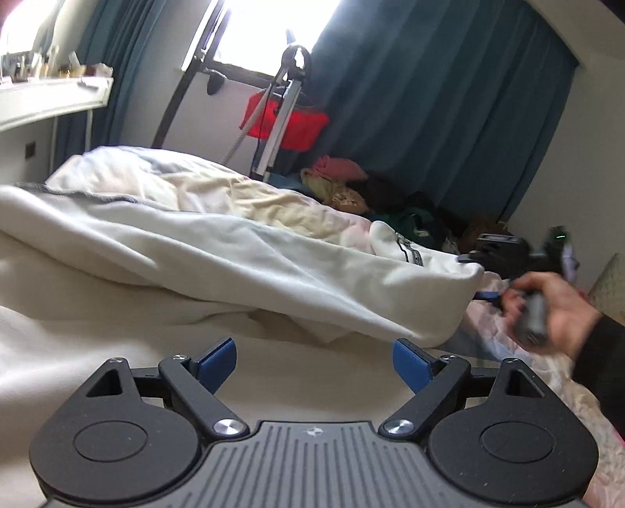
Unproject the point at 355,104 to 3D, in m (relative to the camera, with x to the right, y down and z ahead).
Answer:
(0.214, -0.902, 1.379)

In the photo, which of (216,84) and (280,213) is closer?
(280,213)

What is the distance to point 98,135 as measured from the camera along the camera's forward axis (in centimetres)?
119.2

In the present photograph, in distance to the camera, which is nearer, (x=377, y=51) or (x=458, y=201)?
(x=377, y=51)

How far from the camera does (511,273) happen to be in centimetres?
35.4

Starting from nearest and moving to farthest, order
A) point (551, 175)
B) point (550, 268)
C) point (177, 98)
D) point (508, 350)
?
point (550, 268) → point (508, 350) → point (177, 98) → point (551, 175)

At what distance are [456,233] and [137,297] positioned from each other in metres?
1.934

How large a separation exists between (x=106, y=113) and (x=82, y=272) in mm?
1630

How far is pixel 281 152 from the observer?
1.424 meters

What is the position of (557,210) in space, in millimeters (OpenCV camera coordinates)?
(1653, -419, 1441)

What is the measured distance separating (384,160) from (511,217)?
1.161 meters

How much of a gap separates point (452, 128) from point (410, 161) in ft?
1.191

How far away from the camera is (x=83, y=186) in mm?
300

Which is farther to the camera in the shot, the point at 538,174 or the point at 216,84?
the point at 538,174

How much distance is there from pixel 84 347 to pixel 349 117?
1.585m

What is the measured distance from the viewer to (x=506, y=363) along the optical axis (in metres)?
0.081

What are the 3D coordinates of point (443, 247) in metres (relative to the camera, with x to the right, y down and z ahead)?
(0.639, -0.119, 1.359)

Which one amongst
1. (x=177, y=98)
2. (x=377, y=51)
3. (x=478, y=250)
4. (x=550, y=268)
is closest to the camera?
(x=550, y=268)

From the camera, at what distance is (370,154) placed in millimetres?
1569

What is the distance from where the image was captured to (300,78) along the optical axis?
89.4 centimetres

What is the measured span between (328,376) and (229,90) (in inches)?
63.11

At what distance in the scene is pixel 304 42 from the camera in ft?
4.112

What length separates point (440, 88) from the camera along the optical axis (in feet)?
4.387
